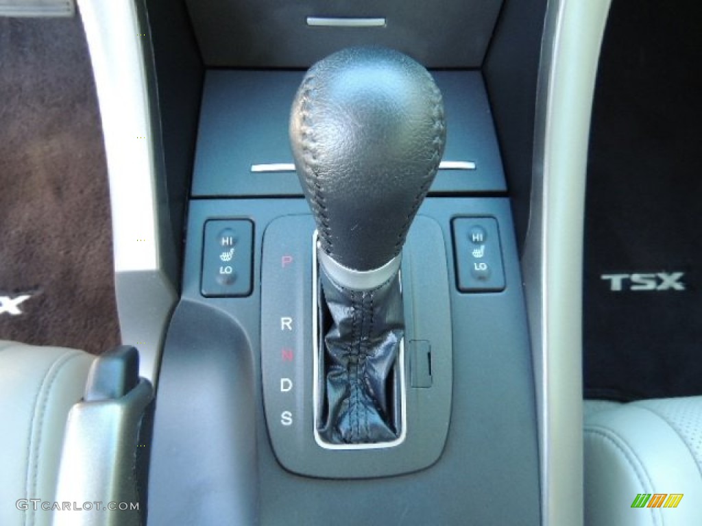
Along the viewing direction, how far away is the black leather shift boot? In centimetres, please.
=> 62.2 centimeters.
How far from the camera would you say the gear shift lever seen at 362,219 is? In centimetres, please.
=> 49.2 centimeters.
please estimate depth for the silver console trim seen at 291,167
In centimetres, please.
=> 69.6 centimeters.
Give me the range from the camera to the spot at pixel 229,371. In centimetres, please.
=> 64.6 centimeters.
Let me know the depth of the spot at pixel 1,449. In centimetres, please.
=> 62.1 centimeters.
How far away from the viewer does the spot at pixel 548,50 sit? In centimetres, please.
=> 61.5 centimeters.
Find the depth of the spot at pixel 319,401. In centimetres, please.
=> 63.2 centimeters.
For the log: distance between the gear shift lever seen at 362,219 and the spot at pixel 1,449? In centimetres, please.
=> 27.5 centimeters.
